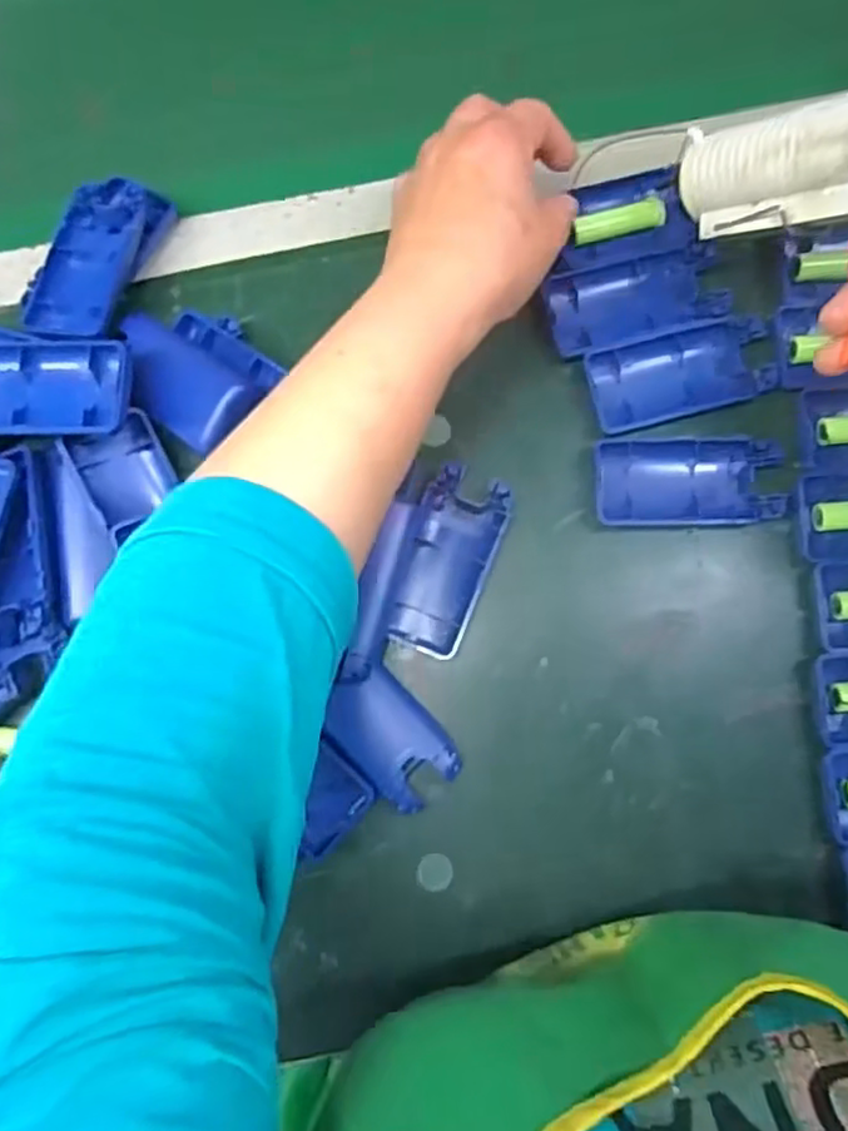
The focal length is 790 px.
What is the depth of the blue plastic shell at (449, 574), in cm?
40.7
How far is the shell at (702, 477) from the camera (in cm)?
40.8
